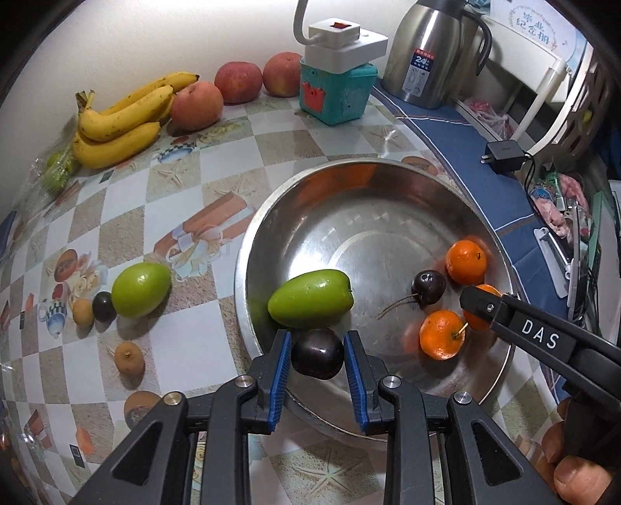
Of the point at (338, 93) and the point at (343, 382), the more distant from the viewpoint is the point at (338, 93).
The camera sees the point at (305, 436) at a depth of 13.9 cm.
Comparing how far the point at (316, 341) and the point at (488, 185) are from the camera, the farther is the point at (488, 185).
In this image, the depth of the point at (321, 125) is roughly 26.6 cm.
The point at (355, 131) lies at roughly 26.7 cm from the camera.
